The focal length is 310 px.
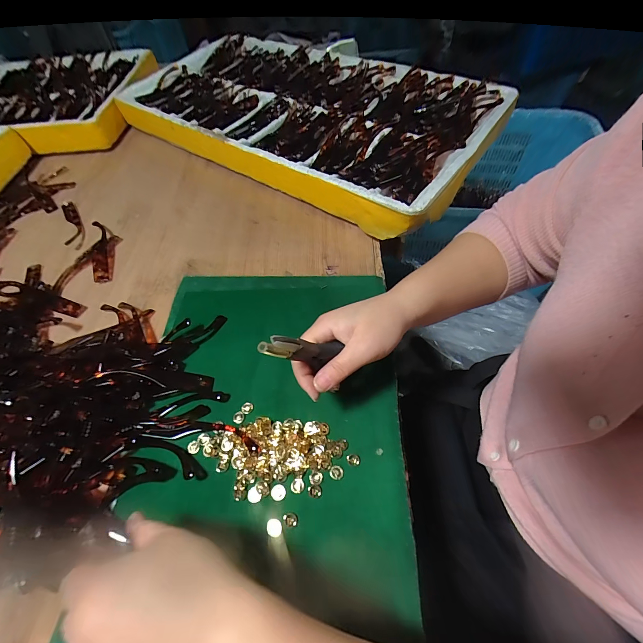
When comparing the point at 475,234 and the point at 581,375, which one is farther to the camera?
the point at 475,234

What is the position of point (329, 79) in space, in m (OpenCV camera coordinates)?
(0.017, -0.509, 0.648)

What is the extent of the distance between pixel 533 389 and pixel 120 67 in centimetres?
109.8

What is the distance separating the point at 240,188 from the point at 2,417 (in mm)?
450

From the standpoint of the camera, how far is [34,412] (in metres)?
0.322

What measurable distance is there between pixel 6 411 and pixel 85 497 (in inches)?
5.56

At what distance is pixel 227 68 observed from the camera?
2.414ft

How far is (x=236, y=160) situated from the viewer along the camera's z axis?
522 millimetres

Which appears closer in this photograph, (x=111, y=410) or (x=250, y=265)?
(x=111, y=410)

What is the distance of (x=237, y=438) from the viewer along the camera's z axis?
1.029 ft

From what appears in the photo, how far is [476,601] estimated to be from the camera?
0.329 meters

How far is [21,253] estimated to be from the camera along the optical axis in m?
0.504

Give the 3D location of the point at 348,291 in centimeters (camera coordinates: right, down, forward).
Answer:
(3.6, -4.0, 41.1)

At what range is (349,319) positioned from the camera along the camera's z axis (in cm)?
26.8

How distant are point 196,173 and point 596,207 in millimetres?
591

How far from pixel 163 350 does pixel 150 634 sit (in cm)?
25.7

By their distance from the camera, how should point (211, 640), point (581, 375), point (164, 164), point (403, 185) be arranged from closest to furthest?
point (211, 640)
point (581, 375)
point (403, 185)
point (164, 164)

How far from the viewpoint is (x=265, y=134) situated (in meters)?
0.565

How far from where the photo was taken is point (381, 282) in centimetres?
41.4

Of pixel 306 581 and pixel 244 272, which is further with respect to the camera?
pixel 244 272

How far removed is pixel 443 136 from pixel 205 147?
40.7cm

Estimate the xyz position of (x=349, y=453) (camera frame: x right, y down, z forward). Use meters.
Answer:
(0.027, 0.129, 0.301)

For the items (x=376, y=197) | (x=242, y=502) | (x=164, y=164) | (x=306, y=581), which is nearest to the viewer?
(x=306, y=581)
